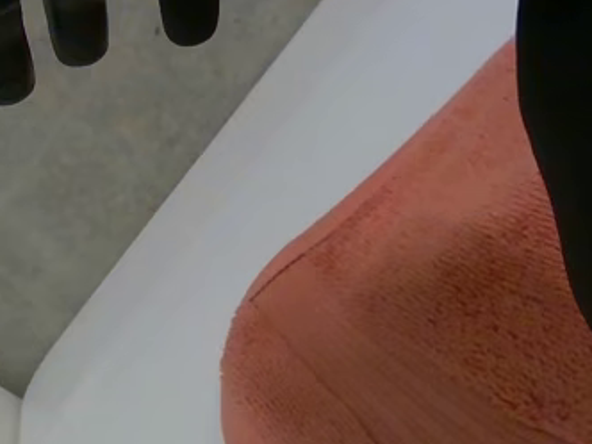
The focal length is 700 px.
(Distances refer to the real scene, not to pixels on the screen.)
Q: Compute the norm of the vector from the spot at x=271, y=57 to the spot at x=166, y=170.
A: 14.1 centimetres
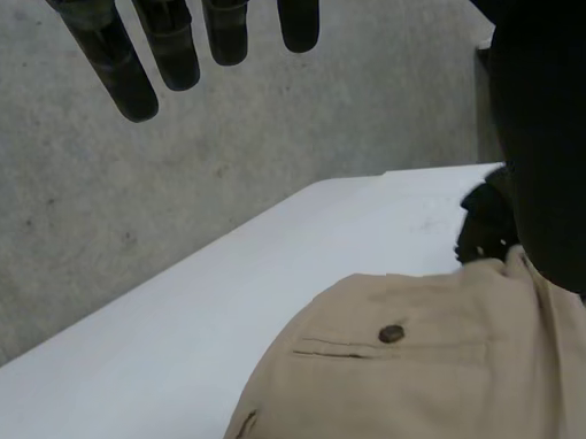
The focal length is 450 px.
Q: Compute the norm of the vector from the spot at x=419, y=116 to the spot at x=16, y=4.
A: 103.1 centimetres
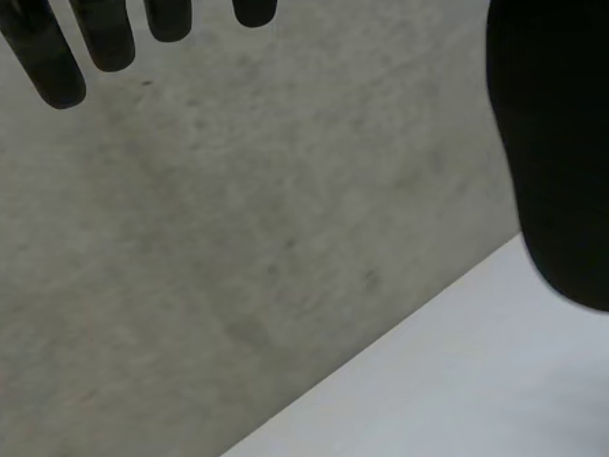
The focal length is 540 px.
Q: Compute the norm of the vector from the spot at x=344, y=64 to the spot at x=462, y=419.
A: 49.3 centimetres
